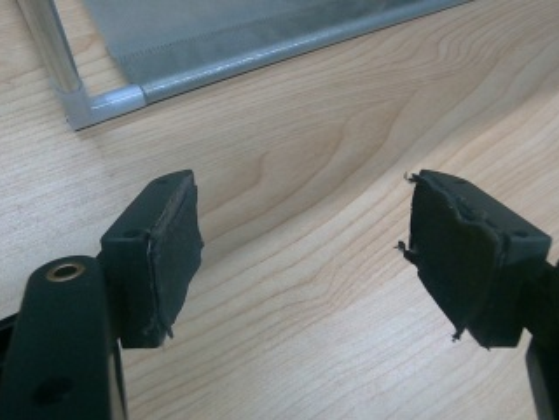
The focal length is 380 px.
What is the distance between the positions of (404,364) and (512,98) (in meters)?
0.191

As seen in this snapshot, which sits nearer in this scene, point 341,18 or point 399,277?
point 399,277

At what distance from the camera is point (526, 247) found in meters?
0.071

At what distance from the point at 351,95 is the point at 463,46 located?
0.334 ft

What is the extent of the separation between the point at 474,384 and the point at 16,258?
0.210 metres

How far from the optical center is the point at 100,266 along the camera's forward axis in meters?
0.073

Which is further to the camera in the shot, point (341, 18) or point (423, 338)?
point (341, 18)

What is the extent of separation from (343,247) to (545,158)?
0.157m

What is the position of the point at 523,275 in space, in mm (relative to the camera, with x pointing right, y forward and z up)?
(47, 73, -13)

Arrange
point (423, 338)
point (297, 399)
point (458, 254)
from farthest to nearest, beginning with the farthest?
point (423, 338), point (297, 399), point (458, 254)

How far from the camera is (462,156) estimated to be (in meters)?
0.223

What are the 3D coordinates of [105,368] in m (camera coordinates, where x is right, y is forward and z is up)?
(-0.024, 0.052, -0.022)

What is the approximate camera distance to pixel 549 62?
0.273 m

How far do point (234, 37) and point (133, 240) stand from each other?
169 mm

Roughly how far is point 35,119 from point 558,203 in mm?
289

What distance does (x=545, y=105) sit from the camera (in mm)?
256

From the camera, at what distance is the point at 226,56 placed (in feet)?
0.658

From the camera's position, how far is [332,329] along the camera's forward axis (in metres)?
0.171

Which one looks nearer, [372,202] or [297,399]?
[297,399]

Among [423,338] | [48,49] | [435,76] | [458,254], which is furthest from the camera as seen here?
[435,76]

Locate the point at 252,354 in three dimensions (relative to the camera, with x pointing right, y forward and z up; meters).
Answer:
(-0.011, 0.160, -0.061)

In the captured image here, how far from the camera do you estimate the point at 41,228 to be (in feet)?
0.514

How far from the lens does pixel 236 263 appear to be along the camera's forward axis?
0.171 meters
